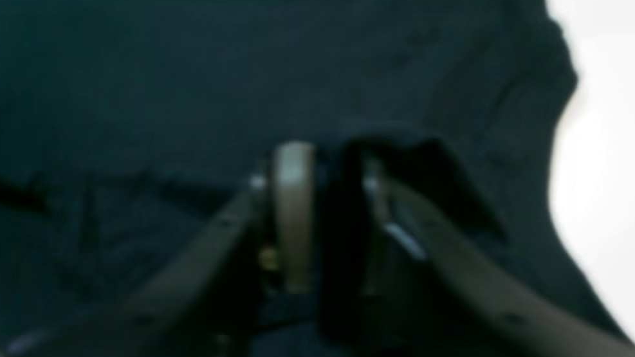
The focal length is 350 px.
So is the spot at (531, 76) further from the camera than 40 centimetres, would you say?
A. Yes
B. No
Answer: B. No
From this vantage point, how far off is the spot at (534, 8)?
A. 28.4 centimetres
B. 19.9 centimetres
Answer: B. 19.9 centimetres
The spot at (471, 176) closer than 26 centimetres to the lens?
A. Yes
B. No
Answer: A. Yes
Depth to the spot at (245, 21), please.
A. 33.0 centimetres
B. 19.2 centimetres
Answer: B. 19.2 centimetres
Could you work out the distance between the spot at (628, 100) and the spot at (534, 8)?
A. 4.0 centimetres
B. 7.1 centimetres
C. 12.7 centimetres
D. 2.2 centimetres
Answer: B. 7.1 centimetres
